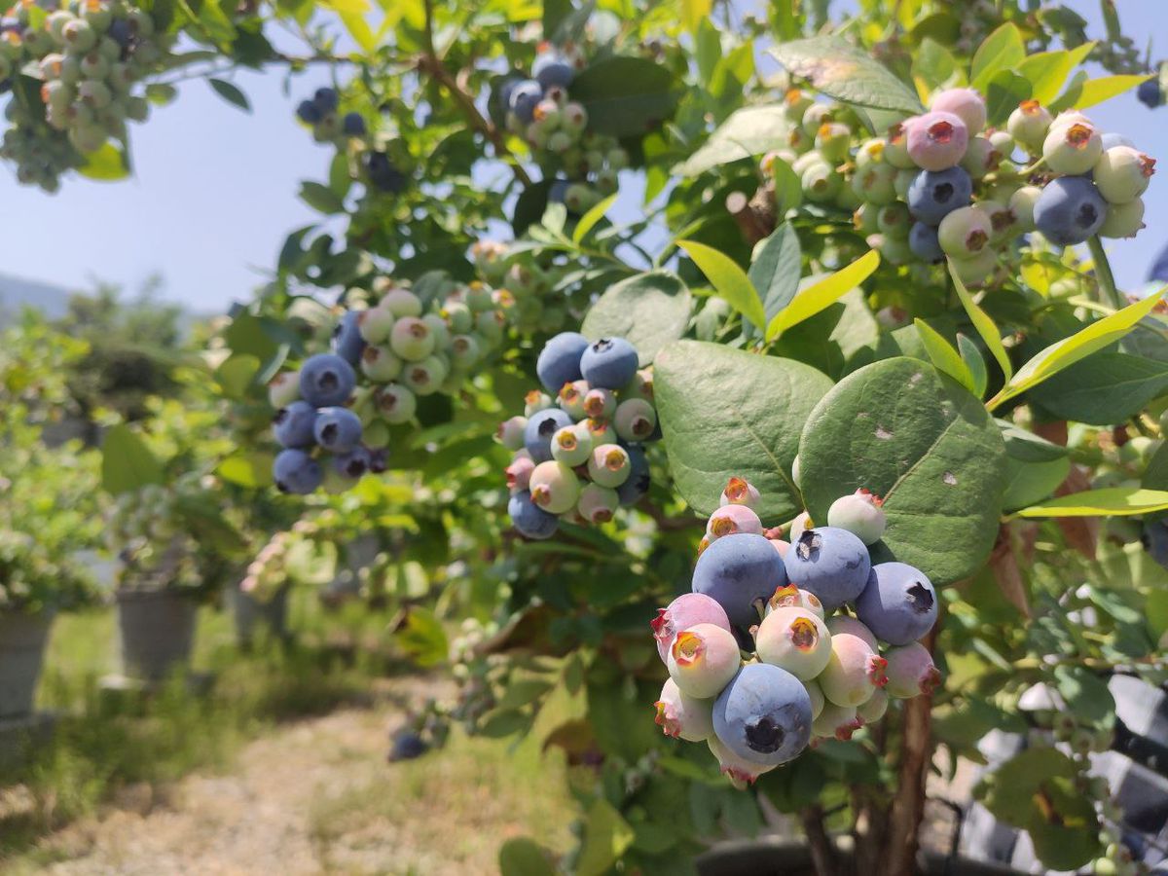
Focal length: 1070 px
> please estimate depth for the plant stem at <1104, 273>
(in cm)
27.7 cm
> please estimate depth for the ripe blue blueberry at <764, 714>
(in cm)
17.2 cm
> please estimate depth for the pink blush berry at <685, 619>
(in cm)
18.1 cm
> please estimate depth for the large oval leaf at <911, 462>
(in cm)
20.4 cm
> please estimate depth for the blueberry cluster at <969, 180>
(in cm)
25.6 cm
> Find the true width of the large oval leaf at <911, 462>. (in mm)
38 mm
